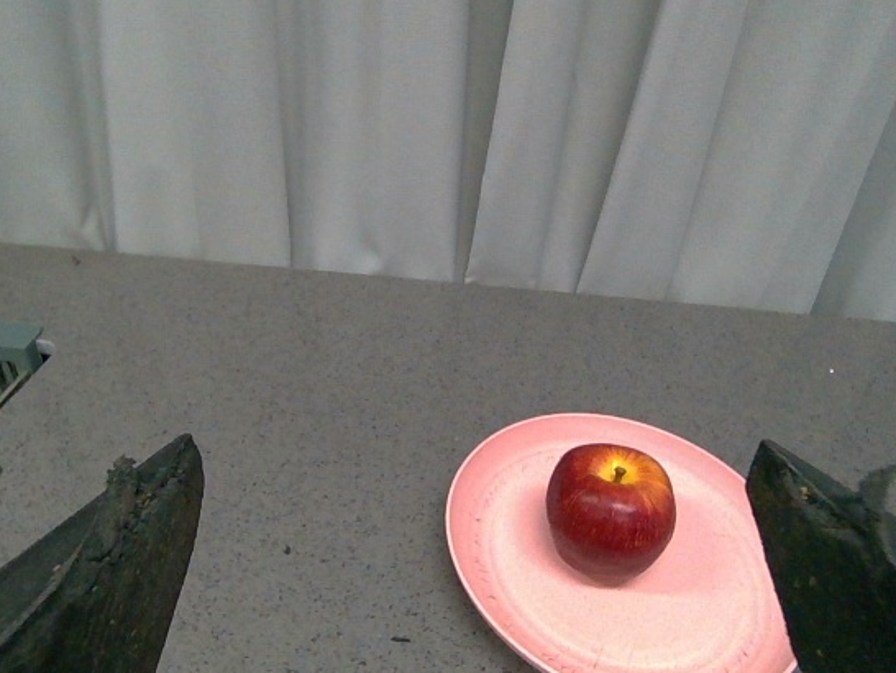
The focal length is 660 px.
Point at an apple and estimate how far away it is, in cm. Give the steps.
Position in the image: (609, 494)
Edges: (611, 444), (611, 583)
Apparent size = 583 - 444 = 139 px
Real size ≈ 8.4 cm
Depth = focal length · real size / apparent size = 660 · 8.4 / 139 = 39.9 cm
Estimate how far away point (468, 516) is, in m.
0.438
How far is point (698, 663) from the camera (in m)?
0.366
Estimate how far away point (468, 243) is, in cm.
73.2
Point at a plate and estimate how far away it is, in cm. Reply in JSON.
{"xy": [690, 640], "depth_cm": 38.0}
